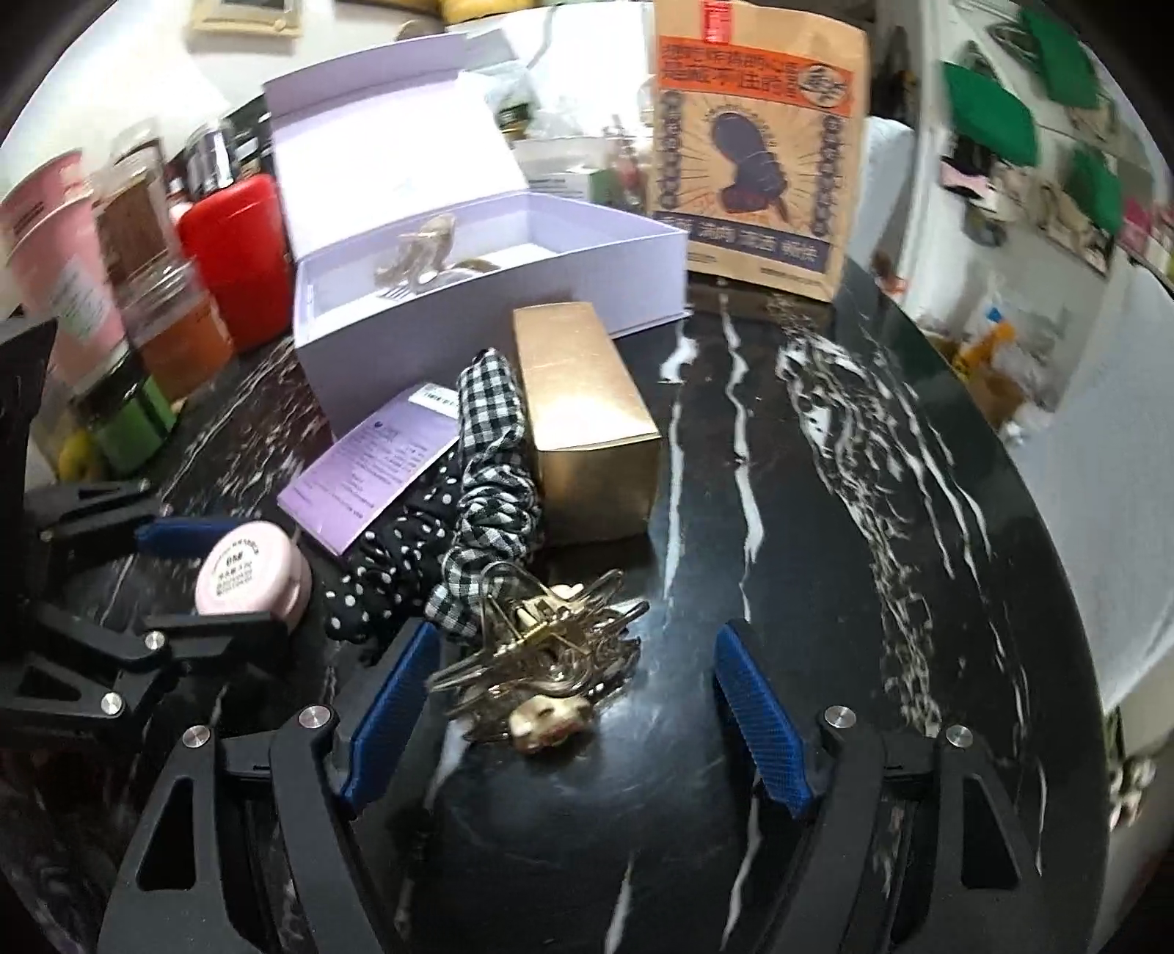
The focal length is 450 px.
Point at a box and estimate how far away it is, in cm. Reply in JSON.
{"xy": [593, 432], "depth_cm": 12.6}
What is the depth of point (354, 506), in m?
0.15
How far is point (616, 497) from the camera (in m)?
0.14
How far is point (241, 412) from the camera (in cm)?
24.4
